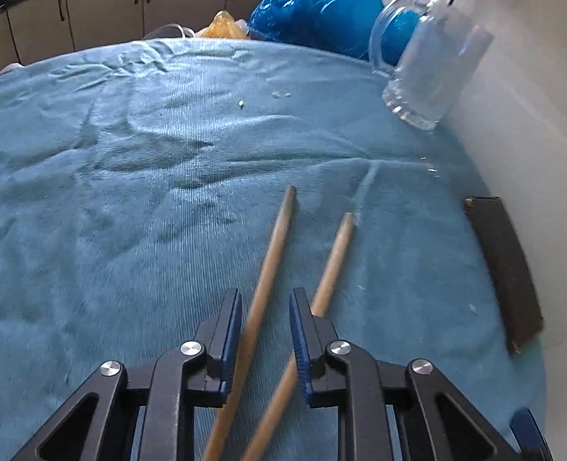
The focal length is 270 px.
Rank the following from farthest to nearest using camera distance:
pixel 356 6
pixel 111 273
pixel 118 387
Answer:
pixel 356 6 → pixel 111 273 → pixel 118 387

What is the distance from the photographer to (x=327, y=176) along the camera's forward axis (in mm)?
191

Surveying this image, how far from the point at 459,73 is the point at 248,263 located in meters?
0.296

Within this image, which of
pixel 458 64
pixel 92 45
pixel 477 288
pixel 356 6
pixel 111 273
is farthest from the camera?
pixel 92 45

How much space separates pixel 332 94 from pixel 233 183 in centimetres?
16.5

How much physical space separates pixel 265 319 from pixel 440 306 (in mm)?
127

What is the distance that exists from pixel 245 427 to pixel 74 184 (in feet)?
0.586

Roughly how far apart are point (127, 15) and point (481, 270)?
55.04 inches

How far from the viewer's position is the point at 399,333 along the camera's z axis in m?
0.148

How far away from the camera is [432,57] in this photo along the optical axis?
20.9 centimetres

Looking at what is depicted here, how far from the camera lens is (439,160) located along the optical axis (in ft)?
0.821

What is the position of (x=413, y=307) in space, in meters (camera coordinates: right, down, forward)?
(0.087, 0.051, 0.158)

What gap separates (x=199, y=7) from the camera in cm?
81.9

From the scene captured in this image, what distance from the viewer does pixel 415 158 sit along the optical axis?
237mm

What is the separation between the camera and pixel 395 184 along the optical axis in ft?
0.684

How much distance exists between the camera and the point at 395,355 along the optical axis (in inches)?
5.51

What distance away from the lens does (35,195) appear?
0.125 metres

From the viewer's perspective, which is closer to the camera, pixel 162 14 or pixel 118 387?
pixel 118 387

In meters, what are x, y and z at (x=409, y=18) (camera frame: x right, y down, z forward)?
(0.267, -0.427, 0.375)

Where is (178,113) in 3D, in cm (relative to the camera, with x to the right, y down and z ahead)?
(-8.2, -9.3, 18.8)

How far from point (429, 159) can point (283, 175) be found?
0.169 metres

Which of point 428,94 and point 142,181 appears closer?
point 142,181

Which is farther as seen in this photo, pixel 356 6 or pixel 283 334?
pixel 356 6
